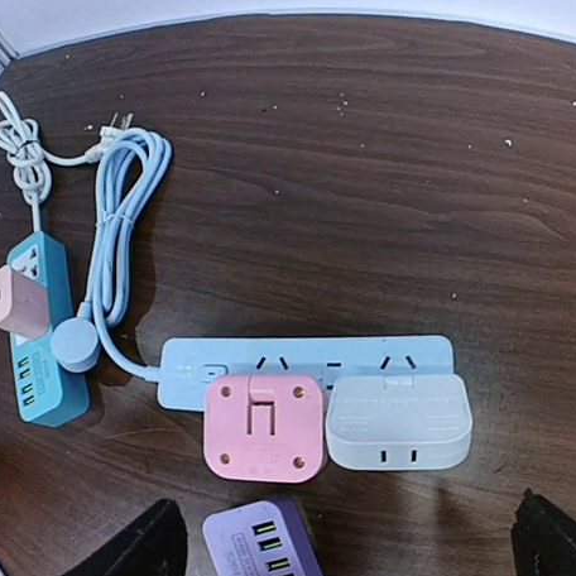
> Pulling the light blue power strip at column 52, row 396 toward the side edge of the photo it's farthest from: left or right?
right
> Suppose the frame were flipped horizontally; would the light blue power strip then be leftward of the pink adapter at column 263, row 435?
no
